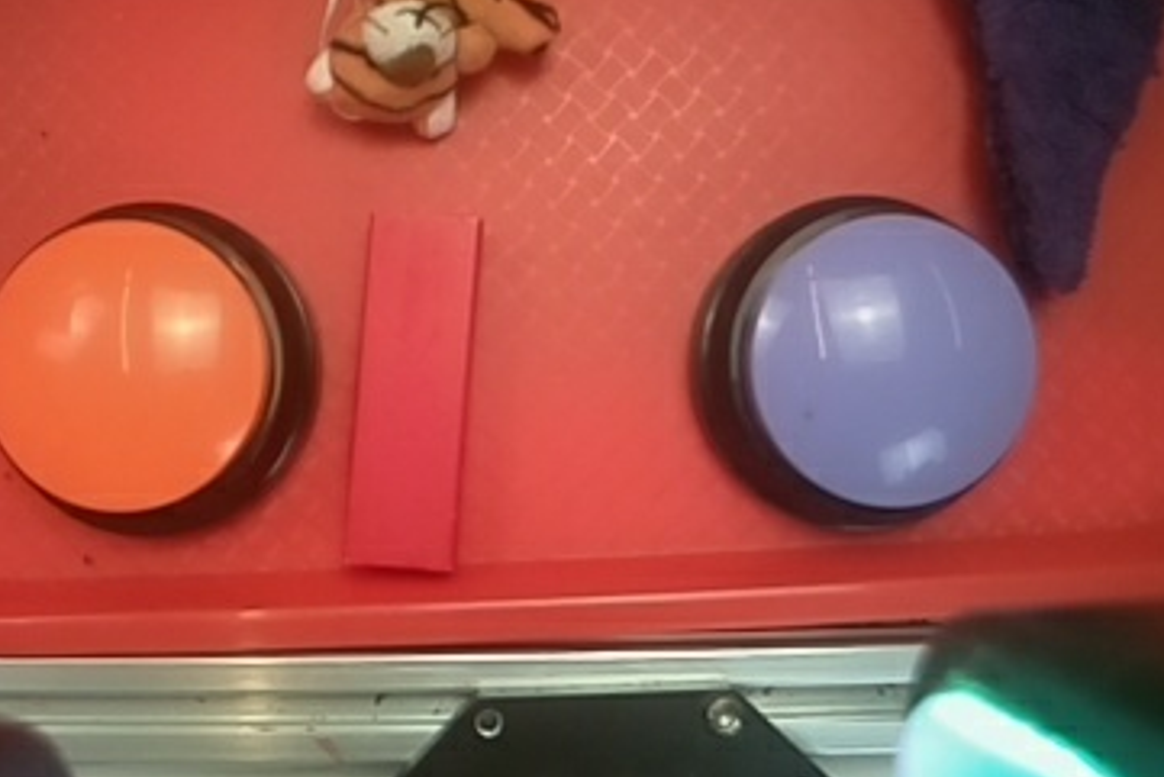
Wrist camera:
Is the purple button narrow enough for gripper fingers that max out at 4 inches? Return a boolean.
true
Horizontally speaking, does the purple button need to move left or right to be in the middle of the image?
left
